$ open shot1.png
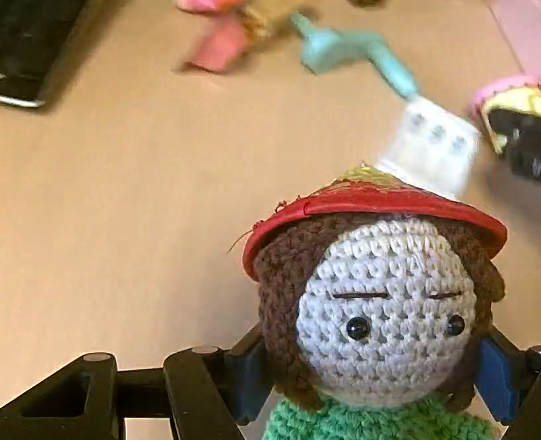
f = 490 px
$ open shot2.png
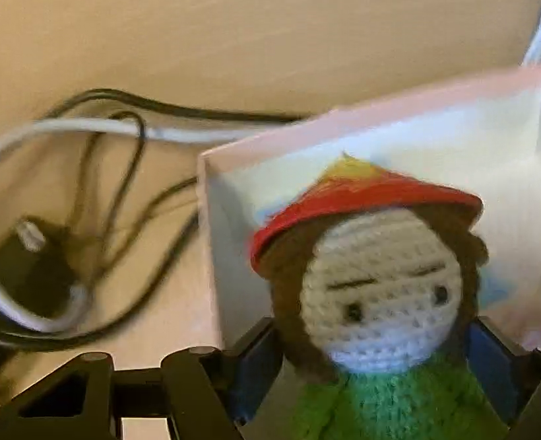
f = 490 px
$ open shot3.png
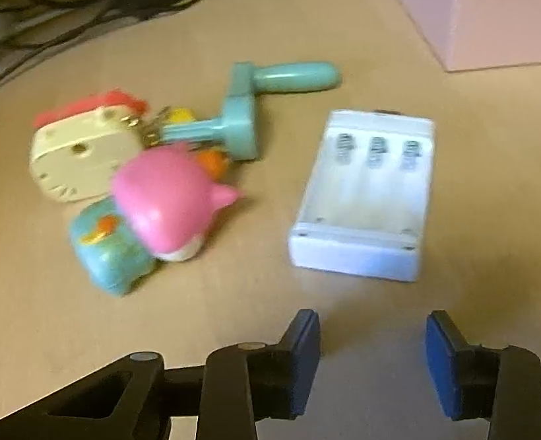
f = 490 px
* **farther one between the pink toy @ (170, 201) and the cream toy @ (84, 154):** The cream toy.
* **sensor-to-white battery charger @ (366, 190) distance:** 7.4in.
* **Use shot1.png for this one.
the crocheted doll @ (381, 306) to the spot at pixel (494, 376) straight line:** 1.2in.
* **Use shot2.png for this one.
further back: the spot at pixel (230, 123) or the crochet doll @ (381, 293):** The spot at pixel (230, 123).
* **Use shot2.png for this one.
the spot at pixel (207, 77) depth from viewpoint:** 10.6in.
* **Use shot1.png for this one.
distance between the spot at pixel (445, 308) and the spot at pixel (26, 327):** 6.7in.
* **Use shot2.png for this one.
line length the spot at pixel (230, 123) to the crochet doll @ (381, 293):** 7.5in.
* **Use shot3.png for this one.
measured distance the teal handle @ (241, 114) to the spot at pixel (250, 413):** 5.8in.
